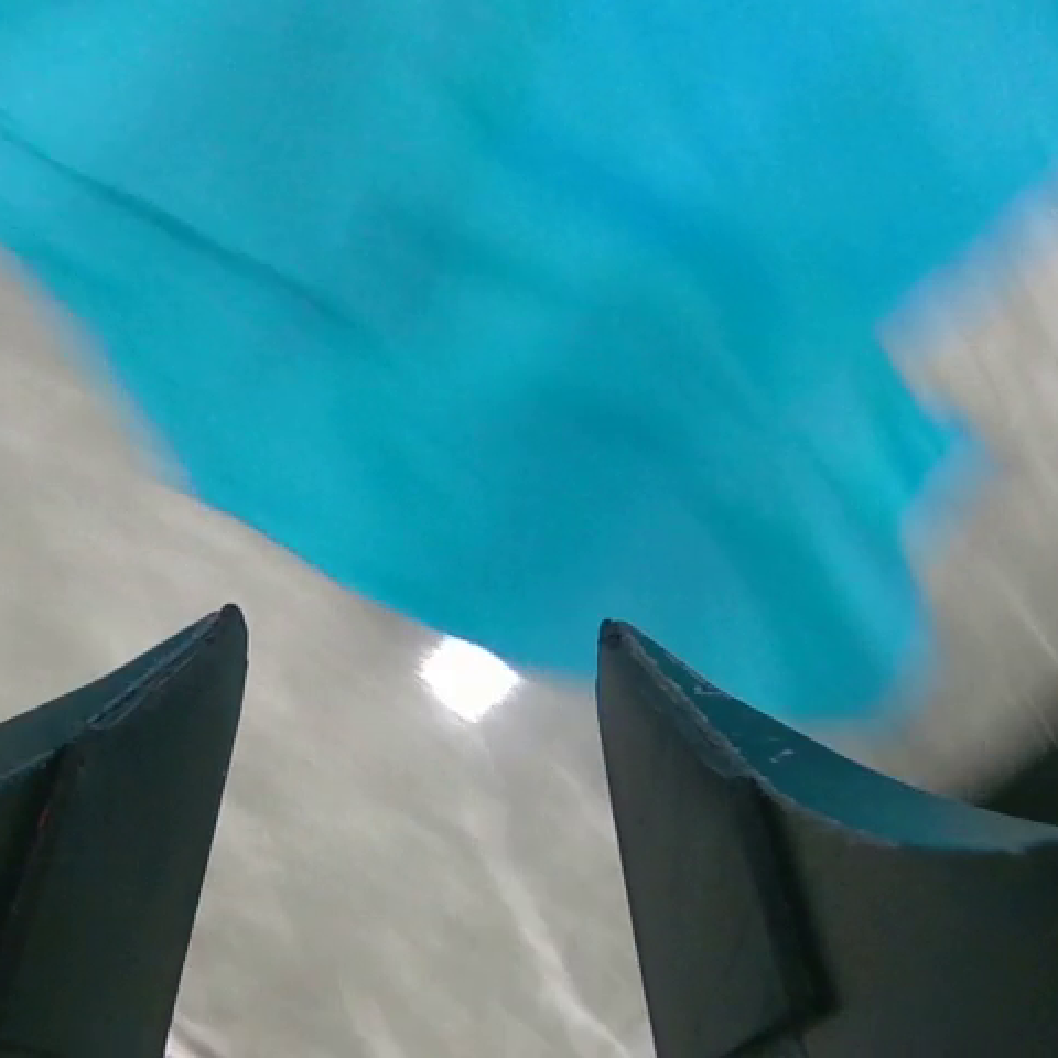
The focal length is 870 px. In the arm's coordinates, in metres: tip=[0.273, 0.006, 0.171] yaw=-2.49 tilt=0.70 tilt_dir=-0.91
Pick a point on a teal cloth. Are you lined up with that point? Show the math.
Teal cloth: at (492, 298)
Spot straight below the gripper: (444, 501)
Error right in the picture ≈ 0.016 m
Error up in the picture ≈ 0.070 m
Picture right, in the arm's axes = (cos(yaw), sin(yaw)) = (cos(-2.49), sin(-2.49)) = (-0.795, -0.606)
Picture up, in the arm's axes = (-sin(yaw), cos(yaw)) = (0.606, -0.795)
Move = error right * picture right + error up * picture up = 0.016 * (-0.795, -0.606) + 0.070 * (0.606, -0.795) = (0.030, -0.065) m
Target = tip + move = (0.273, 0.006) + (0.030, -0.065) = (0.303, -0.059) m
Distance to move = sqrt(0.030^2 + (-0.065)^2) = 0.072 m
Lined up (within 0.02 m)? 0.072 >= 0.02, so no
